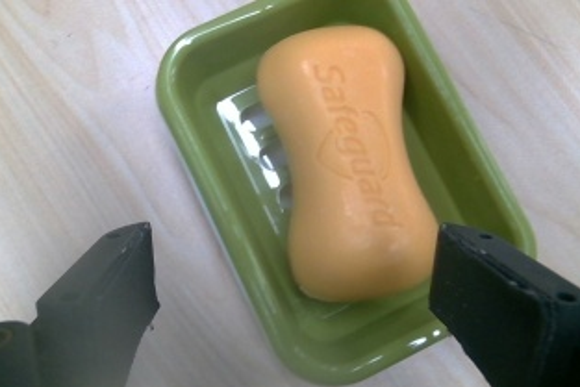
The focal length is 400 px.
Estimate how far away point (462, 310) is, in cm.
8.6
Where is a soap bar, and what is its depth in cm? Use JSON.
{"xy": [362, 232], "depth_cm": 12.4}
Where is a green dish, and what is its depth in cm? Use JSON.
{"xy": [338, 341], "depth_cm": 14.2}
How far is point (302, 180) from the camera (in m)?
0.13
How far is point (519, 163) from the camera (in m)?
0.17
